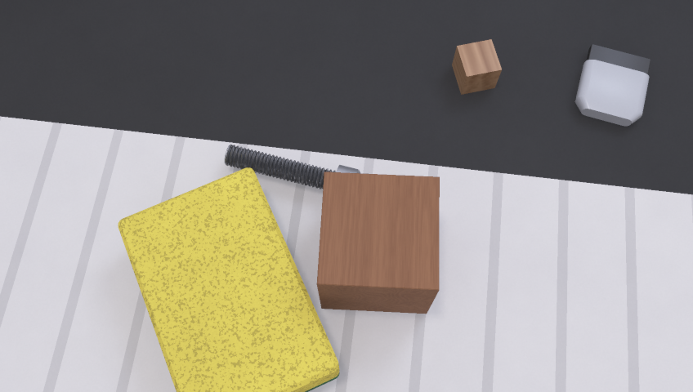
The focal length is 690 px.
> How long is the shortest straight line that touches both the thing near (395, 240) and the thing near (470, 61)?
7.5 cm
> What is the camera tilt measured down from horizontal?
69°
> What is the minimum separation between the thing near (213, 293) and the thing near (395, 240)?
0.4 cm
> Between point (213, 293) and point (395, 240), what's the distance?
8.7 cm
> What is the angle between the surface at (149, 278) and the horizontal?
0°
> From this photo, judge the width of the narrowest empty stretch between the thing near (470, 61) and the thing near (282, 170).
7.7 cm
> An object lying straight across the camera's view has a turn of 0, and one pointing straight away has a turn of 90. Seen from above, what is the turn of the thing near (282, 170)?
15°
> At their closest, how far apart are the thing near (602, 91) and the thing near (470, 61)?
4.4 cm
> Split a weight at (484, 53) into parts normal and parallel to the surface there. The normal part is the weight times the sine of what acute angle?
90°
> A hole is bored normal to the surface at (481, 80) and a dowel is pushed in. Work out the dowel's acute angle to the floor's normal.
90°
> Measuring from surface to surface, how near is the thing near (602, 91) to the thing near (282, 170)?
12.8 cm
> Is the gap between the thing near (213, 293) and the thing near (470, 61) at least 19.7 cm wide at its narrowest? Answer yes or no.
no
